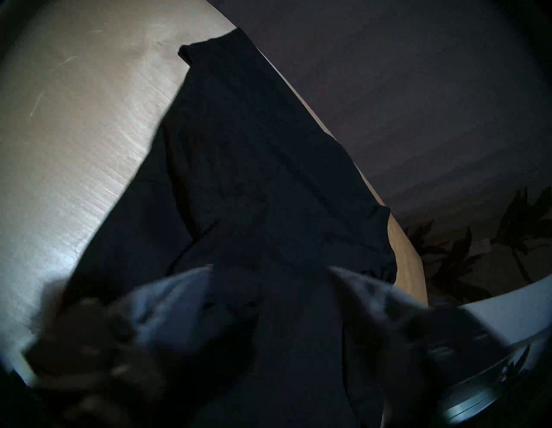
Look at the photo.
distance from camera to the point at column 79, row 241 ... 10.0 centimetres
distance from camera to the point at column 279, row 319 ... 17.0 centimetres
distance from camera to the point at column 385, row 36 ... 64.2 centimetres
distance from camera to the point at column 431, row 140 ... 88.8 centimetres
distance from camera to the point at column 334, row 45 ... 71.5 centimetres
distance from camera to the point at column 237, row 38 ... 26.7 centimetres
